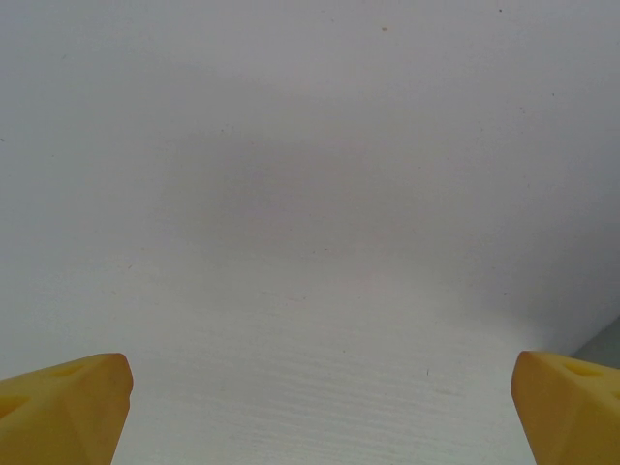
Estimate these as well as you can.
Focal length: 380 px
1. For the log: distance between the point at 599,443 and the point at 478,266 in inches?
6 in
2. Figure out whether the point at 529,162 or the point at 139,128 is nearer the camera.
The point at 139,128
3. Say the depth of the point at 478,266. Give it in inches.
8 in
